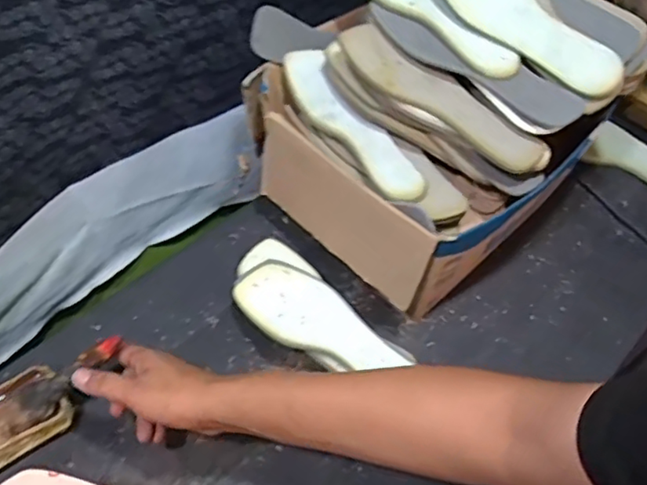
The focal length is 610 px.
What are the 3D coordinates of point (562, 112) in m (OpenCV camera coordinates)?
(0.240, -0.131, 0.605)

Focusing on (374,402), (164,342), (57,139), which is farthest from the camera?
(57,139)

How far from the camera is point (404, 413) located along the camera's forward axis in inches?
17.85

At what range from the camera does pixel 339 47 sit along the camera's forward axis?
26.05 inches

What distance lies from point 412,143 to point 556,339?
0.940ft

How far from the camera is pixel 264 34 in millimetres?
706

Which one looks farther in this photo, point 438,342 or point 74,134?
point 74,134

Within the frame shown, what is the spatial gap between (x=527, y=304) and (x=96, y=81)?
598mm

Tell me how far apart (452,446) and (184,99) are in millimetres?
635

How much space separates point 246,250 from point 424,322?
23.5 cm

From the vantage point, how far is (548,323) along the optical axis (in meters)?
0.721

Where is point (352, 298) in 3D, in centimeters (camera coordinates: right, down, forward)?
(3.7, 7.2, 77.0)

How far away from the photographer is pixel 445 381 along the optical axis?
45.4 cm

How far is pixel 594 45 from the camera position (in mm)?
613

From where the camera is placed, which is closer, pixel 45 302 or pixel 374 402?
pixel 374 402

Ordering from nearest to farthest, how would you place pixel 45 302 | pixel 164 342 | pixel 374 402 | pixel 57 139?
pixel 374 402 → pixel 164 342 → pixel 57 139 → pixel 45 302

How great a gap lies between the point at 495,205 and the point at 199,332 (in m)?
0.367

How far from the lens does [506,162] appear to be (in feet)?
2.031

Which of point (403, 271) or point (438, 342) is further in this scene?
point (438, 342)

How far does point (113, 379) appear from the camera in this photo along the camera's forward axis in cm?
53.7

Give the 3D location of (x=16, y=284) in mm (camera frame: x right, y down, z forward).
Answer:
(-428, 59, 852)

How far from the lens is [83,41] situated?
2.326ft

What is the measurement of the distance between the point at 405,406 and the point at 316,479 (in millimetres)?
204
